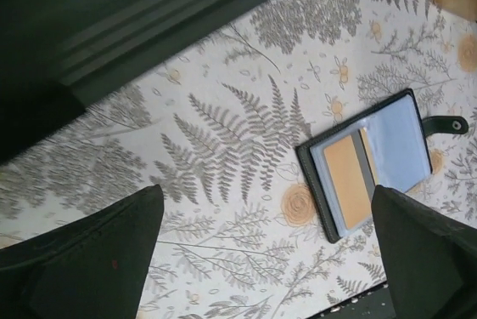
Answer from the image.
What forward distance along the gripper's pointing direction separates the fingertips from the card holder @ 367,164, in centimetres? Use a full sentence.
In the gripper's forward direction, the gap from the tips to the card holder @ 367,164 measures 14.0 cm.
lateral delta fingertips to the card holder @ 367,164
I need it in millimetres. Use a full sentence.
The TCP must translate sideways to align with the card holder @ 367,164, by 94 mm right.
